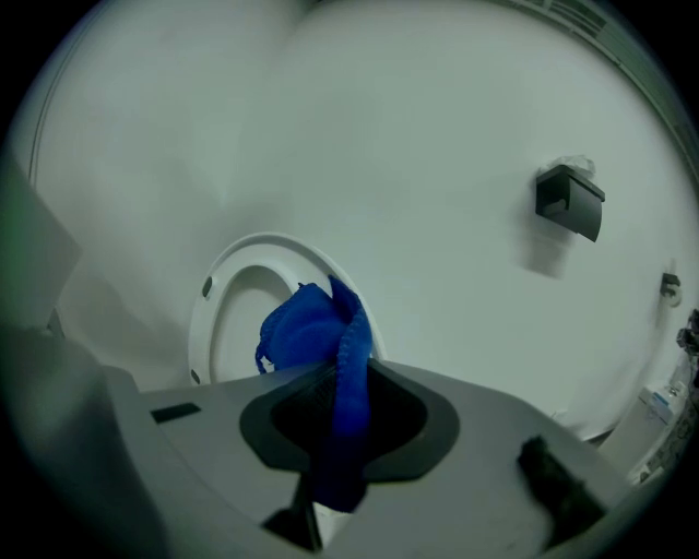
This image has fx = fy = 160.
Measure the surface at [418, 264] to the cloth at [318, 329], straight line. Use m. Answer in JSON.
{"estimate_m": 0.319}
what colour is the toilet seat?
The toilet seat is white.
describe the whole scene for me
A fisheye view of a bathroom with pale walls, where a gripper is holding a blue cloth in front of a toilet with its seat up. A dark toilet paper holder is mounted on the wall to the right. Some more items, including a white box-like object, are partly visible at the lower right edge.
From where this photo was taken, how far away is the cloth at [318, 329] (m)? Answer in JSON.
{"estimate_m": 0.111}
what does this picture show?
A gripper holding a blue cloth near a toilet in a pale-walled bathroom, seen through a fisheye lens.
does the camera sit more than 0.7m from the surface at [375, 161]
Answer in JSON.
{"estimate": false}
